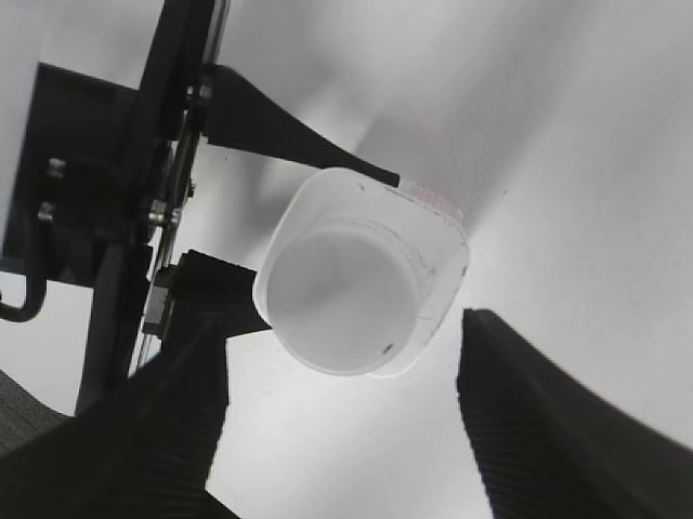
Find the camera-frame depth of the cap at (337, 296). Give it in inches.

5.2 inches

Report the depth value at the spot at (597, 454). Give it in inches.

2.7 inches

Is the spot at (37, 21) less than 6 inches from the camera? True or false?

true

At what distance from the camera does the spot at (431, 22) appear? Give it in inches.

9.2 inches

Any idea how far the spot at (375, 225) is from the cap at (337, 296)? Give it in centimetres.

2.2 centimetres

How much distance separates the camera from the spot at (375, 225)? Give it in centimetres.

14.0 centimetres

